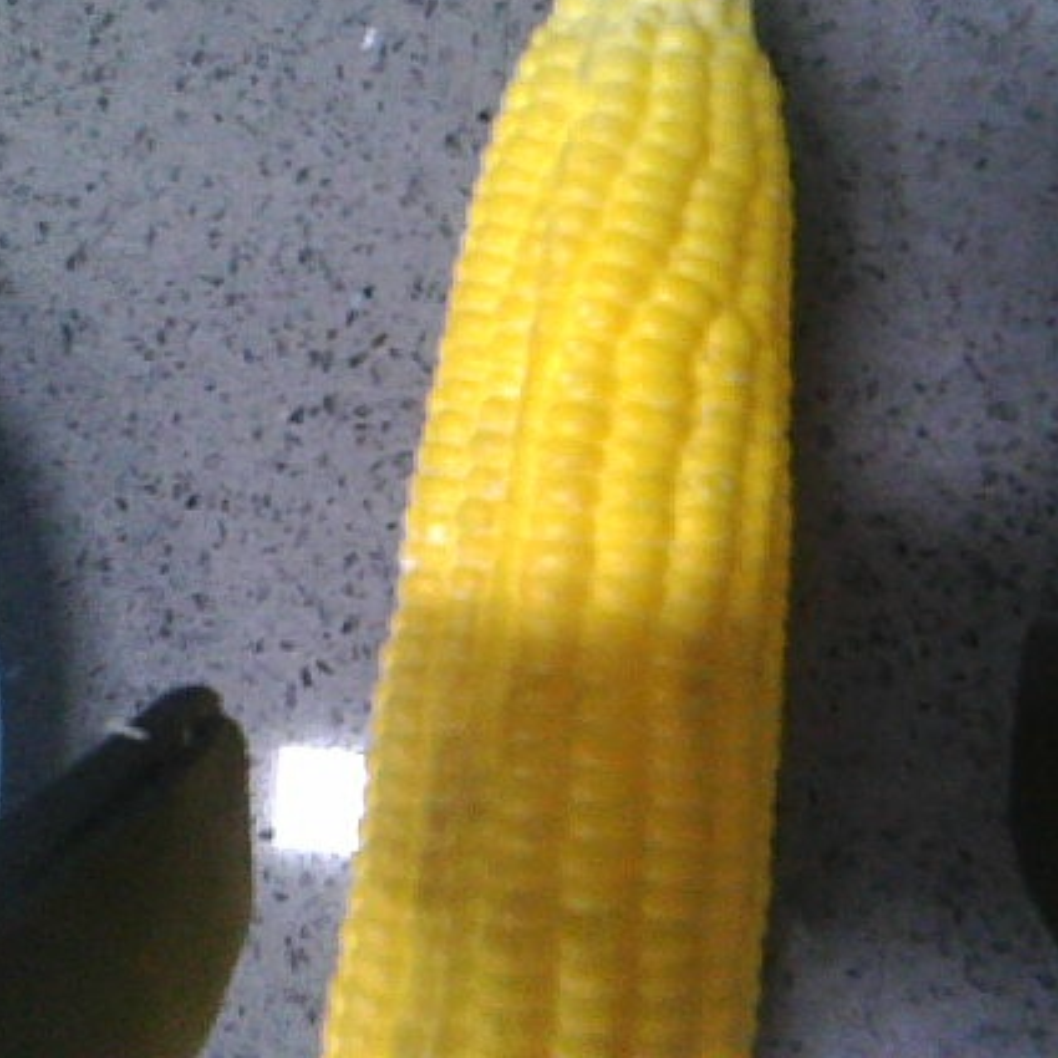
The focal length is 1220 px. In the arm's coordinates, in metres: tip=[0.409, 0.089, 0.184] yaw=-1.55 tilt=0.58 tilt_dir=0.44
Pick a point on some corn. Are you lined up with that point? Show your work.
Corn: at (563, 860)
Spot straight below the gripper: (692, 749)
Gap right in the picture ≈ -0.013 m
Gap up in the picture ≈ -0.012 m
Picture right, in the arm's axes = (cos(yaw), sin(yaw)) = (cos(-1.55), sin(-1.55)) = (0.021, -1.000)
Picture up, in the arm's axes = (-sin(yaw), cos(yaw)) = (1.000, 0.021)
Move = gap right · picture right + gap up · picture up = -0.013 · (0.021, -1.000) + (-0.012) · (1.000, 0.021) = (-0.012, 0.013) m
Target = tip + move = (0.409, 0.089) + (-0.012, 0.013) = (0.397, 0.102) m
Distance to move = √((-0.012)² + 0.013²) = 0.018 m
Lined up (within 0.02 m)? 0.018 < 0.02, so yes
